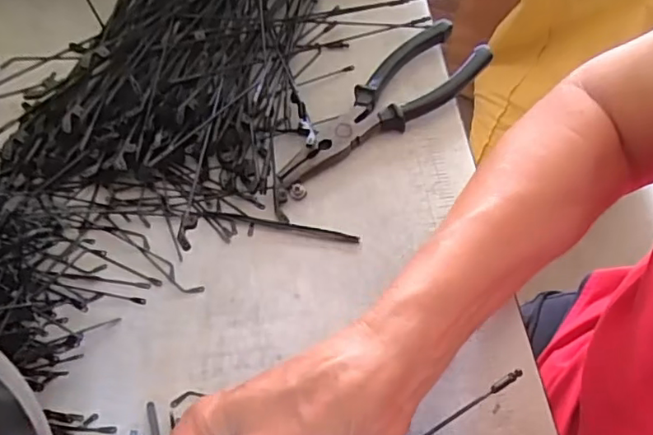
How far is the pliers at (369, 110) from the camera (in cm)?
39.9
